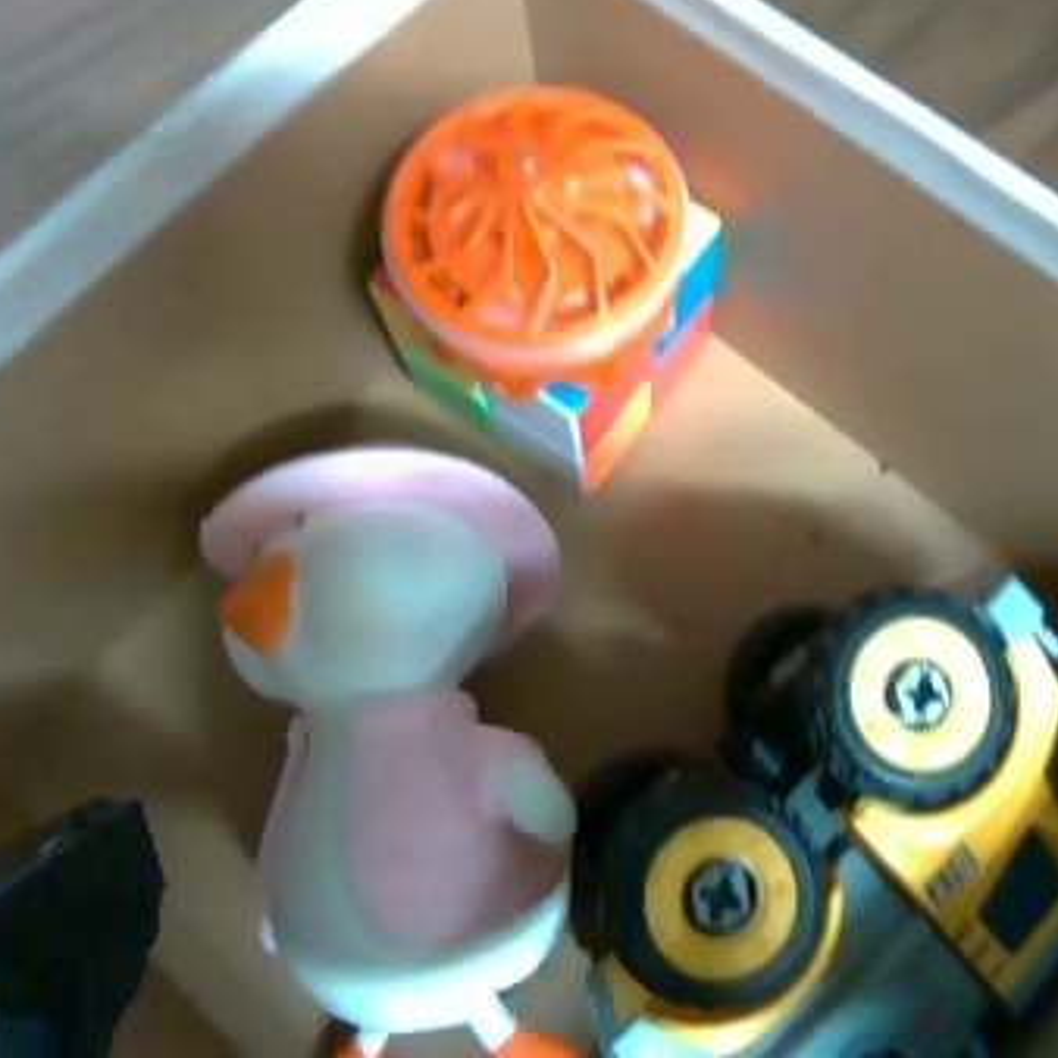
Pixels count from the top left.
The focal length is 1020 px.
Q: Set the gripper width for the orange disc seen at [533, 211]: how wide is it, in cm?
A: 4.9
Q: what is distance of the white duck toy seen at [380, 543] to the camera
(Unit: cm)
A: 17.3
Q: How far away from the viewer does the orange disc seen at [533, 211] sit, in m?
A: 0.162
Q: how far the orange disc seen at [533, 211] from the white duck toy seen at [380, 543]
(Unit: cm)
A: 6.1
